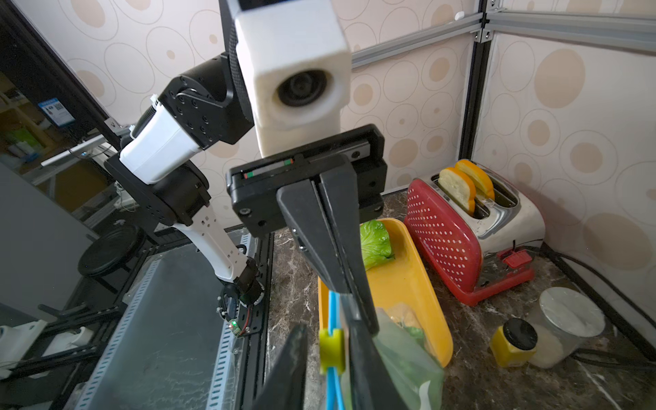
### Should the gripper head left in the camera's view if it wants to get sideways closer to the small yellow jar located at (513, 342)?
no

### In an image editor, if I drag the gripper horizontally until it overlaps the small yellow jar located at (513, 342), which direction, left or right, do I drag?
right

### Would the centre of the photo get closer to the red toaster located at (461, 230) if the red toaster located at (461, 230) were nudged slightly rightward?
no

